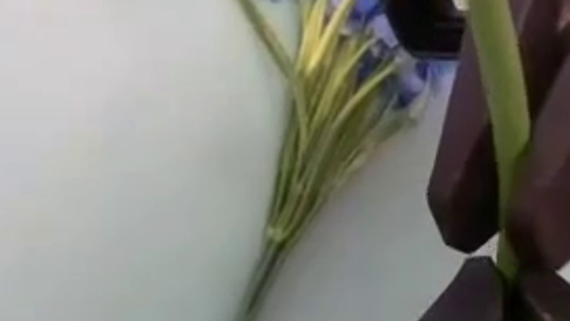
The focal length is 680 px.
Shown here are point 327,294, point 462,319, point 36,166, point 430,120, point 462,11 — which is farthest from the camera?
point 430,120

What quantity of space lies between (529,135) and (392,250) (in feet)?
0.762

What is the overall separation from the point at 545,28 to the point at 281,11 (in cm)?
23.9

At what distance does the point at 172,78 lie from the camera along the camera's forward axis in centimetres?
29.5

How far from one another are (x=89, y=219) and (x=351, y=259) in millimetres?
111

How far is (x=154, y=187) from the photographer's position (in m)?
0.273

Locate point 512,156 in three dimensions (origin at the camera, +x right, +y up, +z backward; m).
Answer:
(0.033, 0.001, -0.095)

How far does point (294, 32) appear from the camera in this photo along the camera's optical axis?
338 millimetres

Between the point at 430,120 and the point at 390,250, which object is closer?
the point at 390,250

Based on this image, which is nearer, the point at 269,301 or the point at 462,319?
the point at 462,319

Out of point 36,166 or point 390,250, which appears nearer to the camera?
point 36,166

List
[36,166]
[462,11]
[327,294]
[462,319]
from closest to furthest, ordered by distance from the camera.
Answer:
1. [462,319]
2. [462,11]
3. [36,166]
4. [327,294]

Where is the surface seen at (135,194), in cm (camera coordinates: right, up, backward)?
(-5.3, -1.3, -26.8)

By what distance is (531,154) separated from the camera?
0.094m

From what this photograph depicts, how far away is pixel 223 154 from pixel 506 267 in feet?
0.678

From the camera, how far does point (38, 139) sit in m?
0.259

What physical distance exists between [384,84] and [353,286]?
0.099 m

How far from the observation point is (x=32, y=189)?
25.1 centimetres

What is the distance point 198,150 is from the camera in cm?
28.9

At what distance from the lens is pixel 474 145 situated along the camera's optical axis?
0.101 meters

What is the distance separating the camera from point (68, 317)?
241 mm

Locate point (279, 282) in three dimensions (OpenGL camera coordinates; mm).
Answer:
(-1, -50, -285)
